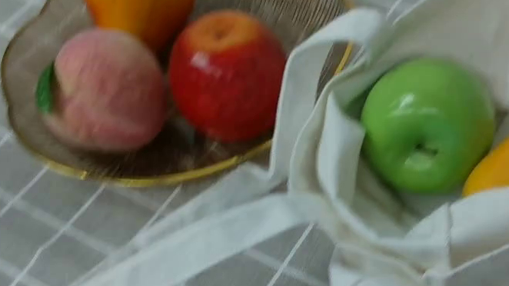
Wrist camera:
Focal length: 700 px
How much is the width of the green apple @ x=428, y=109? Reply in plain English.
The green apple @ x=428, y=109 is approximately 7.5 centimetres in width.
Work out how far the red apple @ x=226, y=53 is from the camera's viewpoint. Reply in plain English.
The red apple @ x=226, y=53 sits 43.5 centimetres from the camera.
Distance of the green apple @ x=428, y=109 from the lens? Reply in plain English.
Measured from the camera, the green apple @ x=428, y=109 is 39.3 centimetres away.
